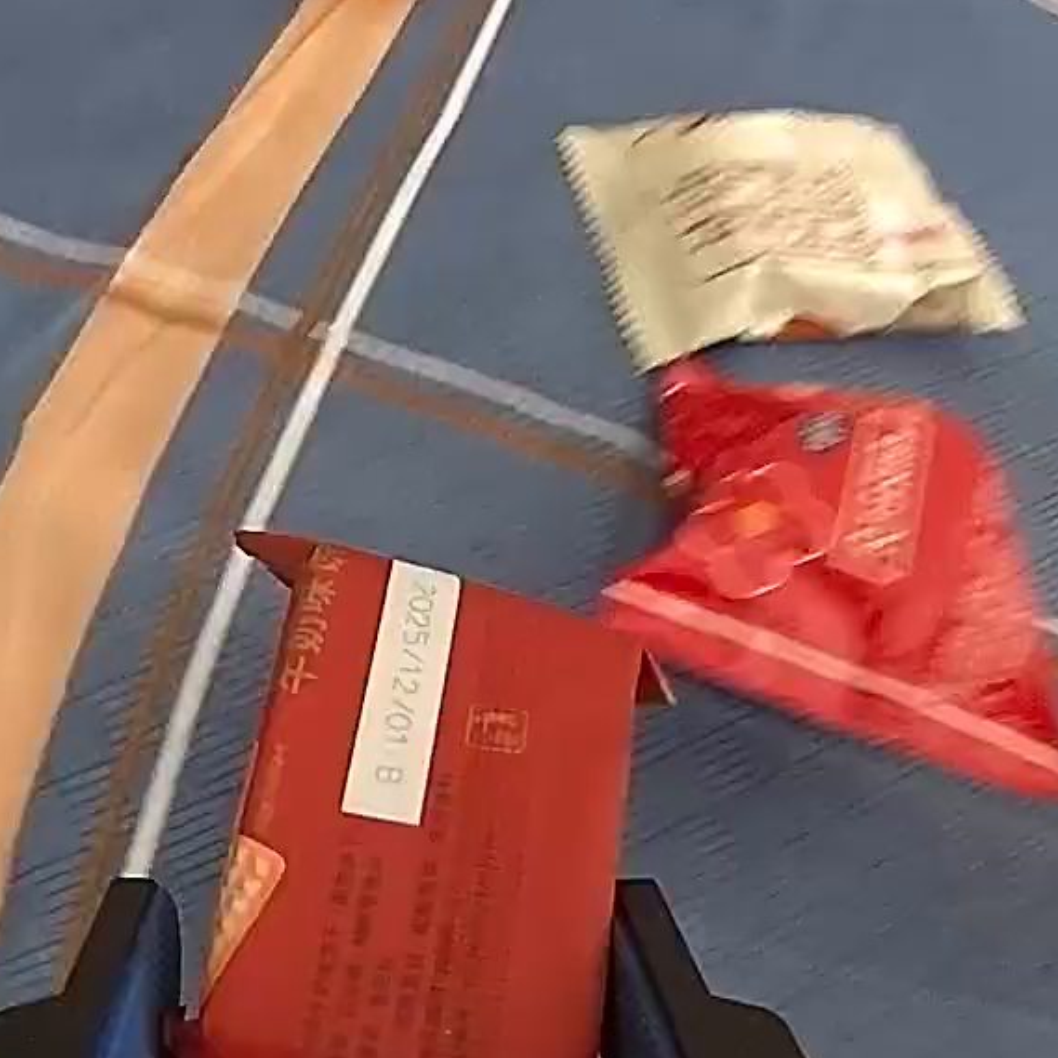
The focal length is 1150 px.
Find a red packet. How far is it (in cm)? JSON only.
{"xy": [402, 997], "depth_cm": 9.8}
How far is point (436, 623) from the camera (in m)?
0.121
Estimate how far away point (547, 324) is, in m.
0.213
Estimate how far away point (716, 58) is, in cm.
24.9
